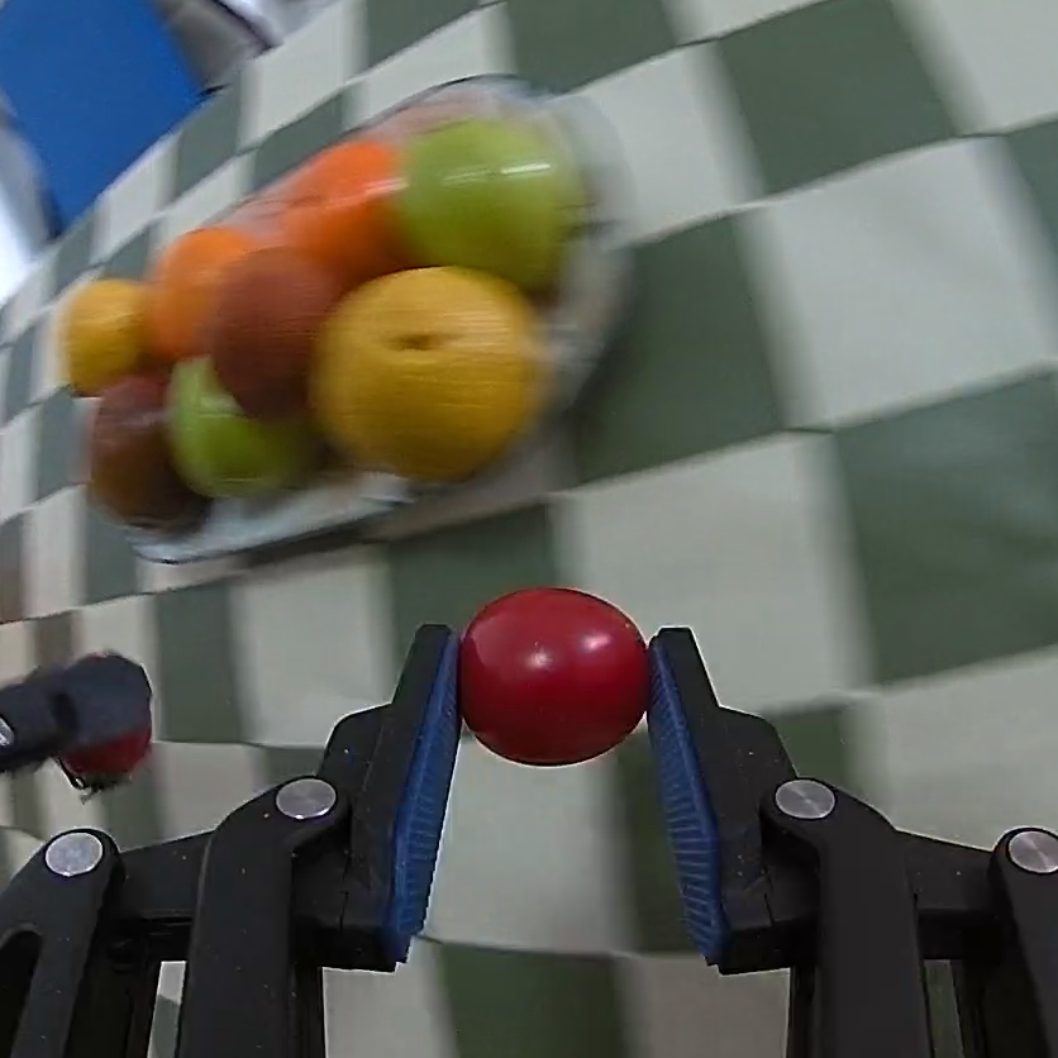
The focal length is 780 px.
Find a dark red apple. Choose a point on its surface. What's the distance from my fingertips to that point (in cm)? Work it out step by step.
Where the fingertips would meet: pixel (556, 664), depth ≈ 12.9 cm
Dark red apple: pixel (553, 666), depth ≈ 11.1 cm
Ahead = object depth - fingertip depth = 11.1 - 12.9 = -1.8 cm
Right of the fingertips ≈ -0.1 cm
Down from the fingertips ≈ -0.5 cm
Distance = √(ahead² + right² + down²) = √((-1.8)² + (-0.1)² + (-0.5)²) = 1.9 cm
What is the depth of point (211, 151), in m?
0.404
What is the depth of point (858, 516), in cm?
20.4
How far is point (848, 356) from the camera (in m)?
0.213
